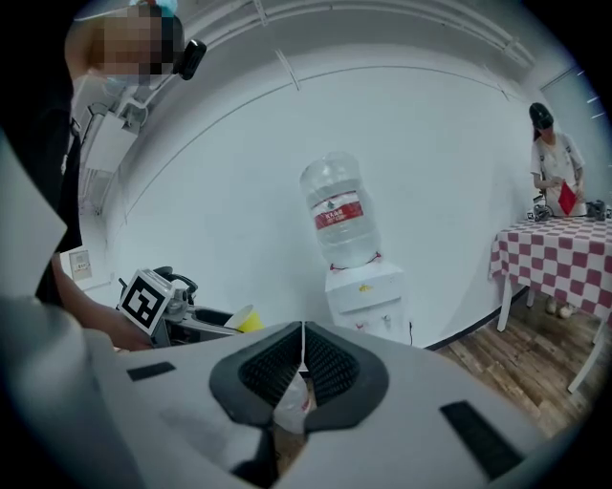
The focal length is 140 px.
Out of point (x=315, y=254) and point (x=241, y=350), closest to the camera is point (x=241, y=350).
In this image, the depth of point (x=424, y=174) is roughly 62.5 cm.
Straight-line distance, point (x=280, y=212) to point (x=315, y=254): 30.1 cm.
Point (x=250, y=118) appears at a camera distance of 74.6 cm.
